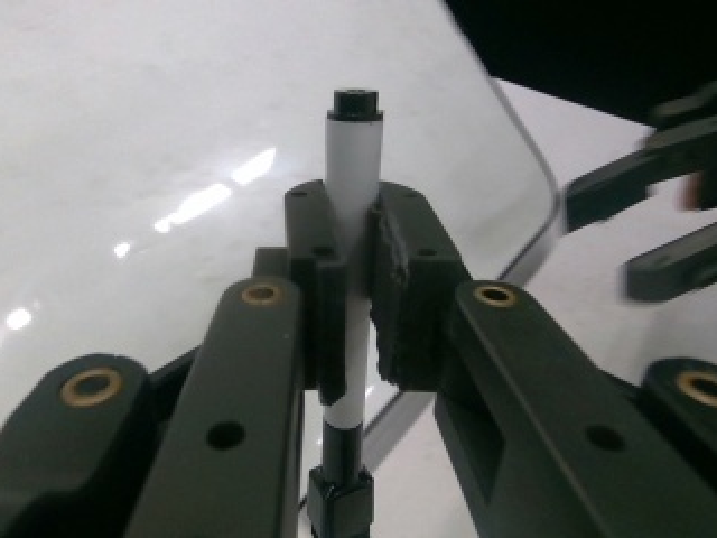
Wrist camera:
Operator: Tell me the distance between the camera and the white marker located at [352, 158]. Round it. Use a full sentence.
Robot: The white marker located at [352, 158] has a depth from the camera of 10 centimeters.
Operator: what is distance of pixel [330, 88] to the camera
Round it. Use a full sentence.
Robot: Seen from the camera, pixel [330, 88] lies at a depth of 26 centimeters.
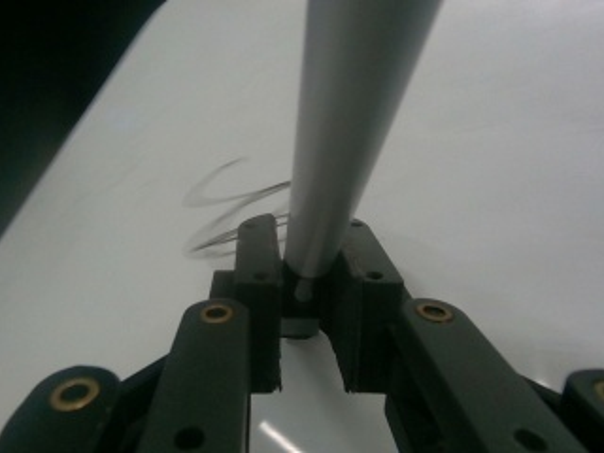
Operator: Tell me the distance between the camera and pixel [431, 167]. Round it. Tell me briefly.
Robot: Pixel [431, 167] has a depth from the camera of 12 centimeters.
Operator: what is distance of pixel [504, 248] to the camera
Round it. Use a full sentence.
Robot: Seen from the camera, pixel [504, 248] lies at a depth of 11 centimeters.
